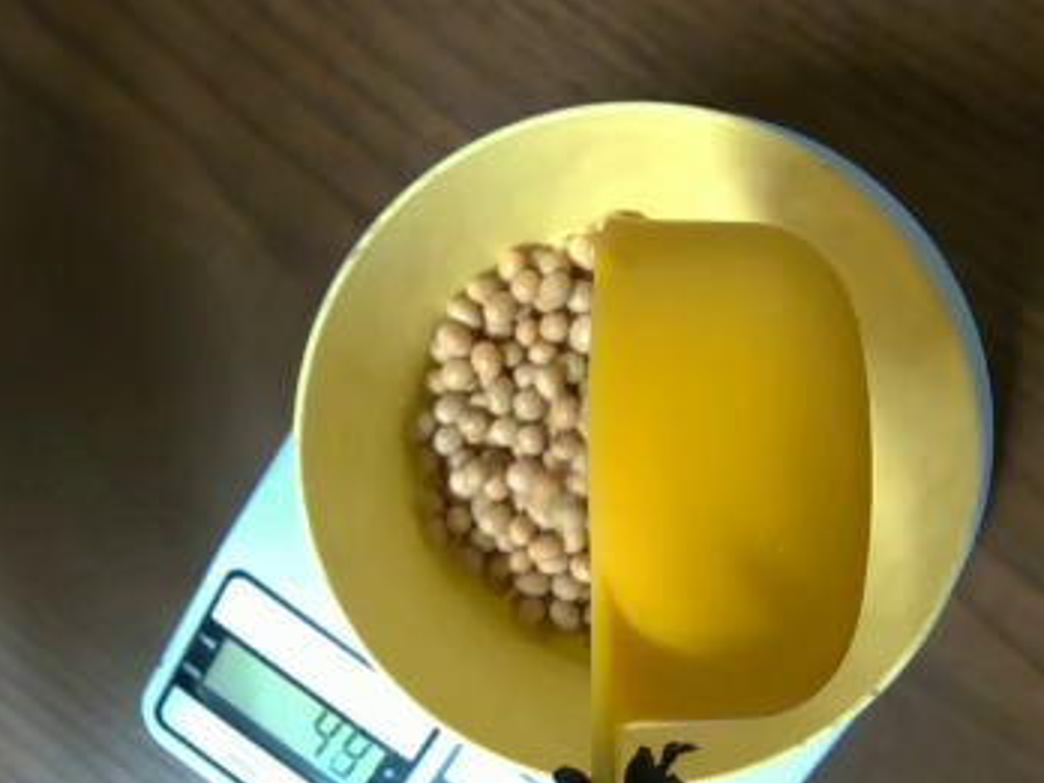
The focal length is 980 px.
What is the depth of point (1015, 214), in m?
0.229
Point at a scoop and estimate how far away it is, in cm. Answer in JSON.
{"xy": [727, 364], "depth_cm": 10.2}
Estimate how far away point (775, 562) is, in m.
0.100
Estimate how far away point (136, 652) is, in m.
0.278
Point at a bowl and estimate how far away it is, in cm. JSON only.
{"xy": [673, 160], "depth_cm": 16.8}
